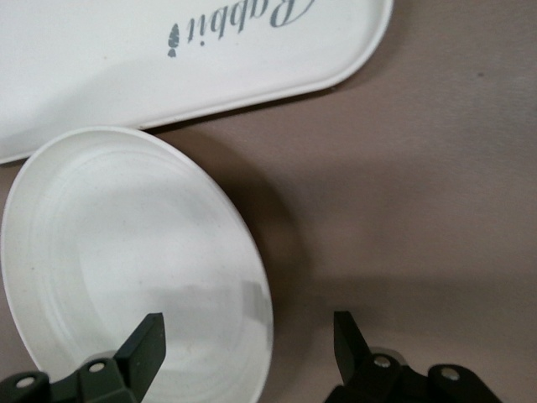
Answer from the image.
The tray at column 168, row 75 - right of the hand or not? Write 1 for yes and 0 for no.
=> 0
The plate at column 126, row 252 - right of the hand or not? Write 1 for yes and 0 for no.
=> 0
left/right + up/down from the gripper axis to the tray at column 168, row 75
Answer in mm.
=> Go 44 mm to the left and 126 mm up.
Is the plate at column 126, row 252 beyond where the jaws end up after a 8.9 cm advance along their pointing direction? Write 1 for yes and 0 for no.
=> 0
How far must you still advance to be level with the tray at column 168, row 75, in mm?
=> Looks like 25 mm.
